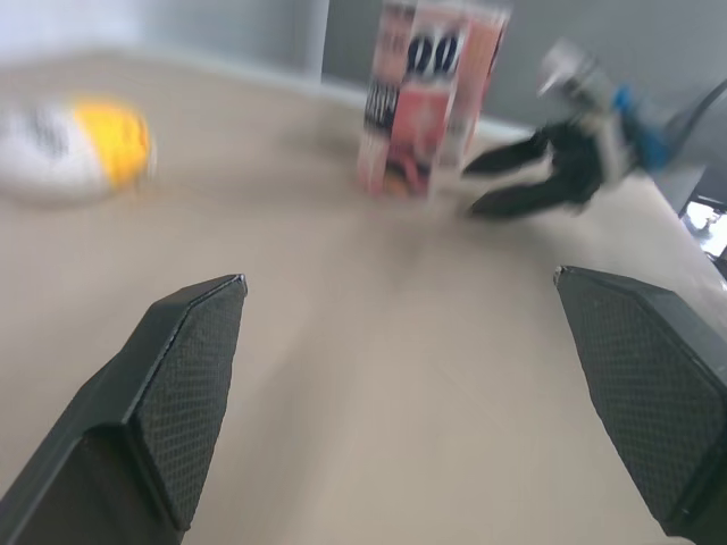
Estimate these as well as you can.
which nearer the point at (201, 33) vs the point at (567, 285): the point at (567, 285)
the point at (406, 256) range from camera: 33 centimeters
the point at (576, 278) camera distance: 9 centimeters
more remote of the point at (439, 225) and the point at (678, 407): the point at (439, 225)
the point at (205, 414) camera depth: 8 centimeters
